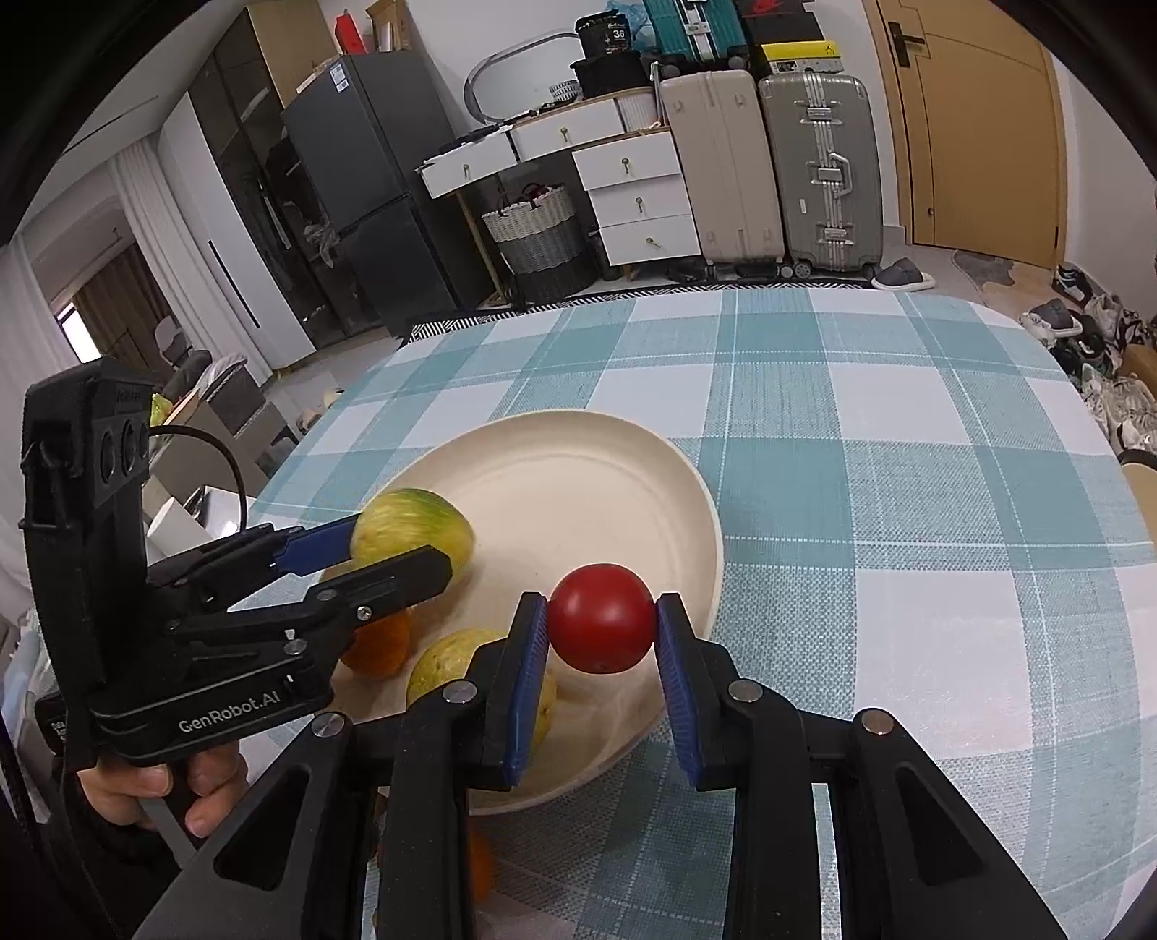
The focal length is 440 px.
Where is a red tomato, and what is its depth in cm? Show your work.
Position in the image: (600, 612)
Endpoints: (601, 563), (601, 673)
Apparent span = 673 − 563 = 110 px
True span ≈ 2.9 cm
Depth = focal length × true span ÷ apparent span = 440 × 2.9 ÷ 110 = 11.6 cm
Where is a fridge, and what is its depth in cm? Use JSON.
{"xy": [407, 246], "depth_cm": 158.9}
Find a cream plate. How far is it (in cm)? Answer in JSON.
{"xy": [556, 491], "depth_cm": 22.1}
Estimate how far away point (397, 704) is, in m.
0.16
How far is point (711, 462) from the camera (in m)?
0.21
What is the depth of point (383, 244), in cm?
160.4
